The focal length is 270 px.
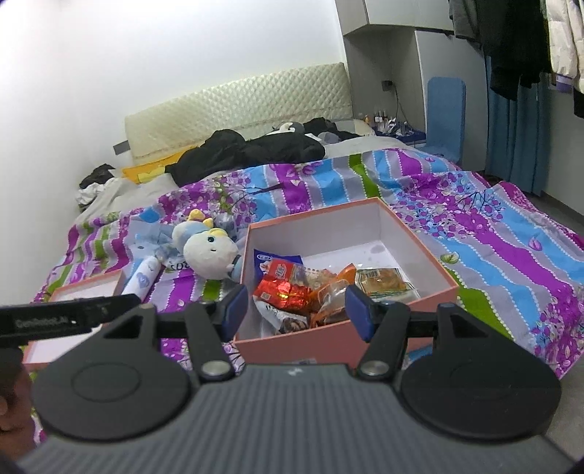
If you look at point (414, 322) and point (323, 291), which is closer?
point (414, 322)

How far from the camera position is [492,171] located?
1981 millimetres

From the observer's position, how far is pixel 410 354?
1.119ft

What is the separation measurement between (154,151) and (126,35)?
113.2cm

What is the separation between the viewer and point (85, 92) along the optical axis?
5.356ft

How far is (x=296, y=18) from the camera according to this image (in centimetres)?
172.2

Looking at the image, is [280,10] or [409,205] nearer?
[409,205]

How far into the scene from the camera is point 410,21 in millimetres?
1366

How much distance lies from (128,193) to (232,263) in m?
1.00

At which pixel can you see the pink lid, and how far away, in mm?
(84, 292), 658 mm

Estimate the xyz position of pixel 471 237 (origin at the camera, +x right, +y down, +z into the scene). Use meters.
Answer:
(0.434, 0.030, 0.572)

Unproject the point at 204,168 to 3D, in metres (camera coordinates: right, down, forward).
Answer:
(-0.387, -0.237, 1.084)

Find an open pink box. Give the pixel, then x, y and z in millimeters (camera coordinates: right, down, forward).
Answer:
(292, 346), at (-5, 156, 323)

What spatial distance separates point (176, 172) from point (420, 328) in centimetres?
126.8

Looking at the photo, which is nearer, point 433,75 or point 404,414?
point 404,414

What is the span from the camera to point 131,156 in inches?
78.92

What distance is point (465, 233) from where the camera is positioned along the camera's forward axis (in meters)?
0.59

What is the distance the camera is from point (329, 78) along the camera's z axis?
1920 millimetres

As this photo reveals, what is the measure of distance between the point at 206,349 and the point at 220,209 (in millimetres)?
798

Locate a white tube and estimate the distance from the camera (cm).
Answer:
(141, 279), 61.3 cm
